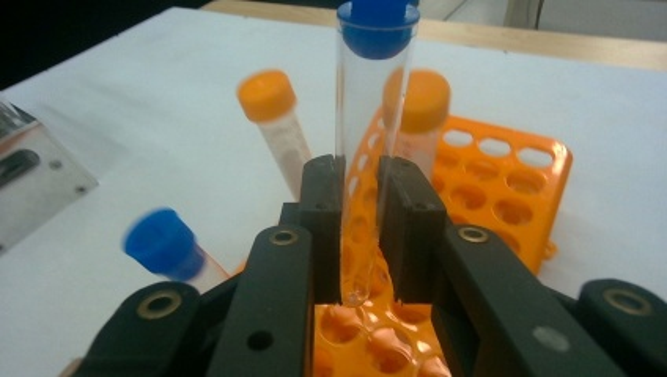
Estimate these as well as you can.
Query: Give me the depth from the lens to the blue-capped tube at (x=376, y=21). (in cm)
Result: Along the camera's viewing axis, the blue-capped tube at (x=376, y=21) is 5.2 centimetres out.
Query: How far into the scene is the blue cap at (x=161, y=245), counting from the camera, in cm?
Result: The camera sees the blue cap at (x=161, y=245) at a depth of 8.9 centimetres.
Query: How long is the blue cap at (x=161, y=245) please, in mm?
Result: Tip to tip, the blue cap at (x=161, y=245) measures about 22 millimetres.
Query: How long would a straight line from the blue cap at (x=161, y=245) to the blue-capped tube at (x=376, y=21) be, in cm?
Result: The distance from the blue cap at (x=161, y=245) to the blue-capped tube at (x=376, y=21) is 7.6 centimetres.
